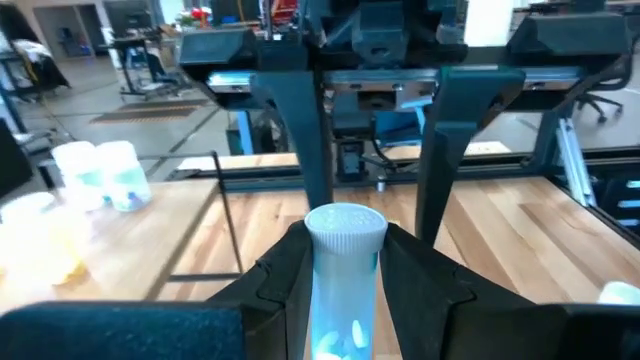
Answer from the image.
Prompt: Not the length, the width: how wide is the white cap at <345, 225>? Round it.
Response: 2cm

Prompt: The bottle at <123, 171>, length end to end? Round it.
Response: 7cm

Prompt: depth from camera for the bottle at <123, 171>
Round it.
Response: 31cm

